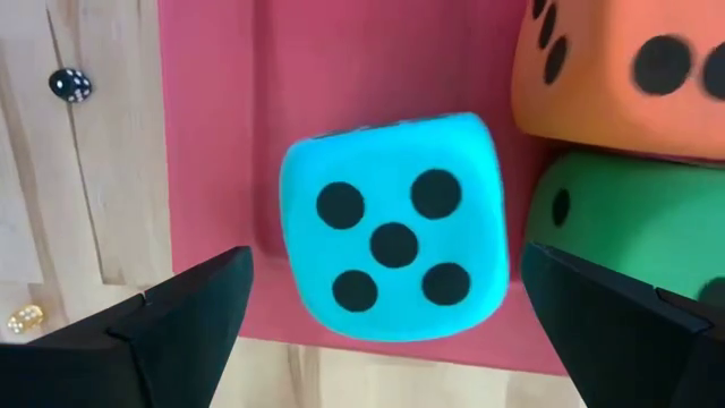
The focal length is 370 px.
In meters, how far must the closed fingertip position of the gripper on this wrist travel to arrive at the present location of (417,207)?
0.025

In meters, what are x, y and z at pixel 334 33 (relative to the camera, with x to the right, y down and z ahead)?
(-0.013, -0.088, 0.192)

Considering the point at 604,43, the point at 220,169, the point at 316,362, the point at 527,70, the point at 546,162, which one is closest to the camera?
the point at 604,43

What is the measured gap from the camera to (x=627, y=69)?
0.108 m

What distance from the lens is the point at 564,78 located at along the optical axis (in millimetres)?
124

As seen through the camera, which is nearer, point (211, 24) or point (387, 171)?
point (387, 171)

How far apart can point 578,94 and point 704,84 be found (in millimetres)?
32

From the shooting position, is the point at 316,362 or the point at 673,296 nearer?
the point at 673,296

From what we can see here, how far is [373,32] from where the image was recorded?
19.0 cm

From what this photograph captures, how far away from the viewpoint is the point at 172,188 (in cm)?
22.3

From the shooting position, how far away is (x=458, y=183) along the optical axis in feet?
0.403

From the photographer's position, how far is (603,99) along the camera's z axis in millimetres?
113

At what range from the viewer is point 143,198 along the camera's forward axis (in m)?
0.227

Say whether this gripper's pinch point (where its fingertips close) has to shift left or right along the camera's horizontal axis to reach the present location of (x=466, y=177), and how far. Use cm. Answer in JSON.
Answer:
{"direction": "right", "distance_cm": 2.4}

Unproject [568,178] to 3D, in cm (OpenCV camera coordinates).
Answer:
(9.0, -1.0, 15.8)

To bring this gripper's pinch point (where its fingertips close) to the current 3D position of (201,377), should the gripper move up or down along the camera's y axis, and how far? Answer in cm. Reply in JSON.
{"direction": "down", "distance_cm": 1.9}

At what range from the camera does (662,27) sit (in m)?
0.105

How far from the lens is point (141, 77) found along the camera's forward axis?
8.25 inches

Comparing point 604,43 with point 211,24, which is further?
point 211,24

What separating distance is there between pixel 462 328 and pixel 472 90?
119 mm

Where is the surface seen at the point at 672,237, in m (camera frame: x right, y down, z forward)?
(0.101, 0.011, 0.118)

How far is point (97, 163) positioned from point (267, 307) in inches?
5.38

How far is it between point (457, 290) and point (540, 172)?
10.0cm

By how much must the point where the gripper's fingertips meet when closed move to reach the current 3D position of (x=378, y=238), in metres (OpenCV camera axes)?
(-0.004, -0.006, 0.021)

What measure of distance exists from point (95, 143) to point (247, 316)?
14.1cm

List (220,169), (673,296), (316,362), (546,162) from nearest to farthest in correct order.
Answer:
(673,296)
(546,162)
(220,169)
(316,362)

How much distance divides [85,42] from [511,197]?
0.834ft
